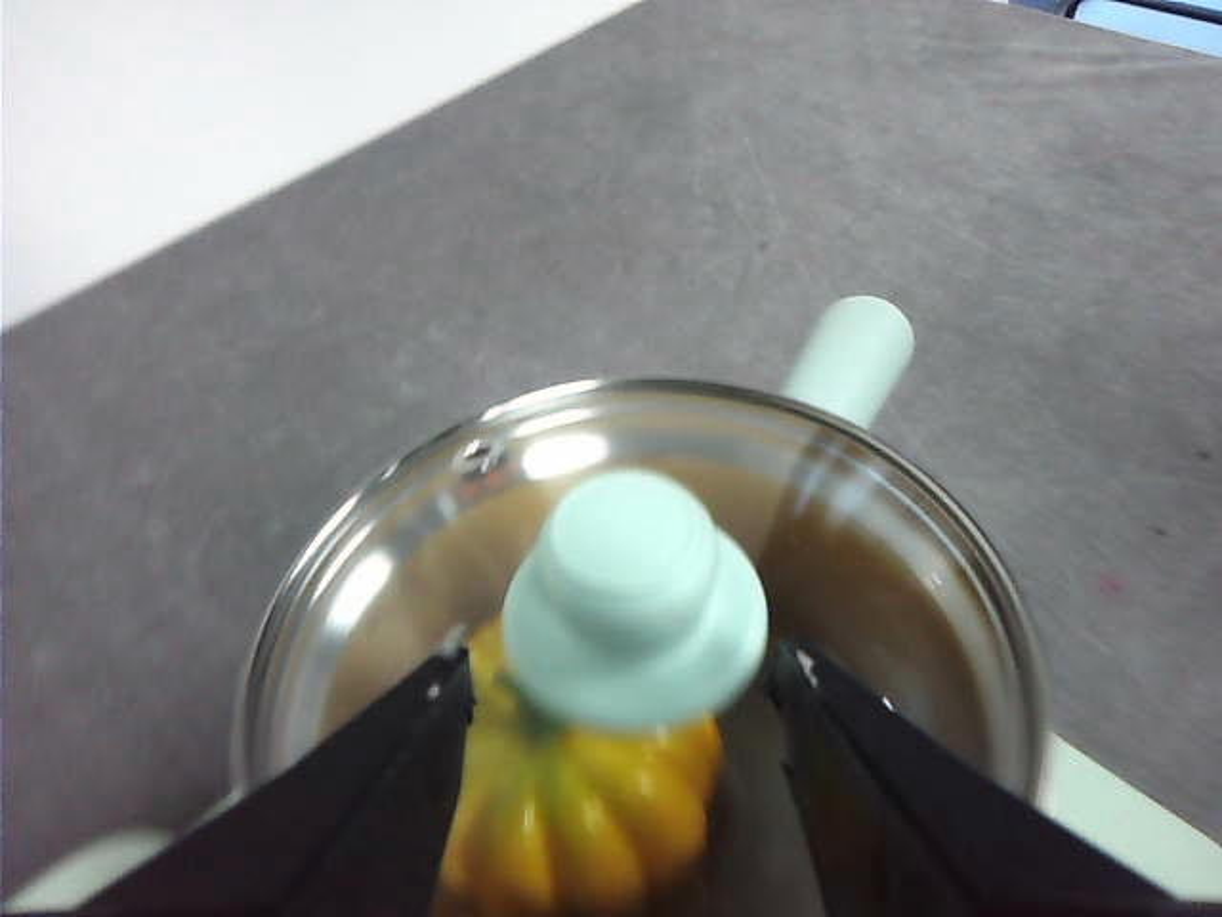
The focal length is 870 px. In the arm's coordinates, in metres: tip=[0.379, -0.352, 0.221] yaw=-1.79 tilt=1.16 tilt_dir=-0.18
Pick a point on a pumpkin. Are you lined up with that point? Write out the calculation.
Pumpkin: pixel (575, 820)
Spot straight below the gripper: (636, 700)
Error right in the picture ≈ -0.011 m
Error up in the picture ≈ -0.015 m
Picture right, in the arm's axes = (cos(yaw), sin(yaw)) = (cos(-1.79), sin(-1.79)) = (-0.217, -0.976)
Picture up, in the arm's axes = (-sin(yaw), cos(yaw)) = (0.976, -0.217)
Move = error right · picture right + error up · picture up = -0.011 · (-0.217, -0.976) + (-0.015) · (0.976, -0.217) = (-0.012, 0.014) m
Goal = tip + move = (0.379, -0.352) + (-0.012, 0.014) = (0.367, -0.338) m
Distance to move = √((-0.012)² + 0.014²) = 0.018 m
Lined up (within 0.02 m)? 0.018 < 0.02, so yes
